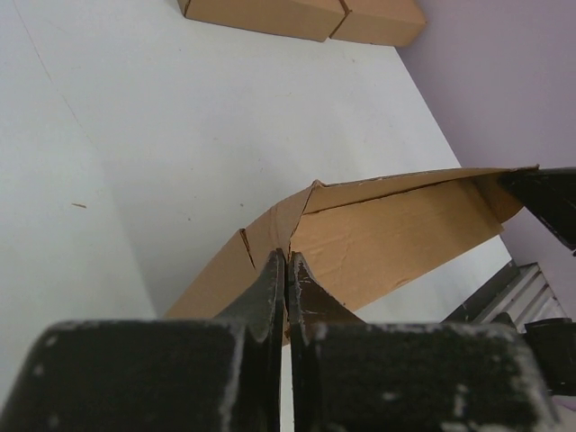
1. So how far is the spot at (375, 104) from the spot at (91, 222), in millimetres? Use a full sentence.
Between the spot at (375, 104) and the spot at (91, 222), the distance is 510 mm.
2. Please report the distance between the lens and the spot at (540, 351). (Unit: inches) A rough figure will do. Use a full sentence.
The spot at (540, 351) sits 17 in from the camera.
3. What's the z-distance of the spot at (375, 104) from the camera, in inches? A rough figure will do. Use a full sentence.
In camera coordinates, the spot at (375, 104) has a depth of 25 in.
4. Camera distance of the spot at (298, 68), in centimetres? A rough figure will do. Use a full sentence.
From the lens, the spot at (298, 68) is about 55 cm away.
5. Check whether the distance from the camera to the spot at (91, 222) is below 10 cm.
No
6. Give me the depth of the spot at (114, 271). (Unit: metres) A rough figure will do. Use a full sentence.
The spot at (114, 271) is at a depth of 0.31 m.
